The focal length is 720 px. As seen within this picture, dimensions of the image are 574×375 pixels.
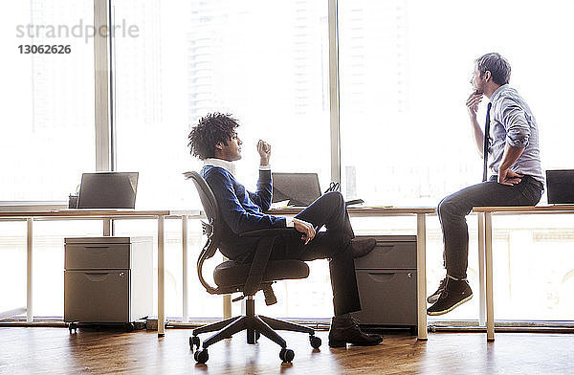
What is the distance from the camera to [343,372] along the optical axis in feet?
10.0

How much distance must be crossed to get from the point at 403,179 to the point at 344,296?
129 centimetres

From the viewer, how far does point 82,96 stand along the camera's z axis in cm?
499

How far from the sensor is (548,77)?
4445mm

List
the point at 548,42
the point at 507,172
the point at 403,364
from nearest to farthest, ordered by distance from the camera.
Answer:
the point at 403,364 < the point at 507,172 < the point at 548,42

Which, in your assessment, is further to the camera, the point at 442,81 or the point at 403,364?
the point at 442,81

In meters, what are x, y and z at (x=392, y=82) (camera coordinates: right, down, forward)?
(0.69, -0.68, 4.69)

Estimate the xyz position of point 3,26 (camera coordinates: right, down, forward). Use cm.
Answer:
(-199, -113, 507)

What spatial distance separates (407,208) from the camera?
3.86 m

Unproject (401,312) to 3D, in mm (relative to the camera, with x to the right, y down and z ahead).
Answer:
(633, 691, 4004)

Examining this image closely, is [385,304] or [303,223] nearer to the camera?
[303,223]

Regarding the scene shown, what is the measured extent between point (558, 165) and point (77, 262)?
2976mm

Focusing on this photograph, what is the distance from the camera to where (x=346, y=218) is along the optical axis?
358 cm

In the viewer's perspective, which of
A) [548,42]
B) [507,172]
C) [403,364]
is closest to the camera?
[403,364]

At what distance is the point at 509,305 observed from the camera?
4.44m

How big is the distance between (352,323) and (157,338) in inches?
44.9

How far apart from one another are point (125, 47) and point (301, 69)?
1238 millimetres

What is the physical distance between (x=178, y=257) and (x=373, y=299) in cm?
142

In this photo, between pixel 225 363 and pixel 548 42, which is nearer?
pixel 225 363

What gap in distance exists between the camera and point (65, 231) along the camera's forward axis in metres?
4.89

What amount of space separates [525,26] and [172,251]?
266cm

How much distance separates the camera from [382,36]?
186 inches

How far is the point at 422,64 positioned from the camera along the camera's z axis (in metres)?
4.65
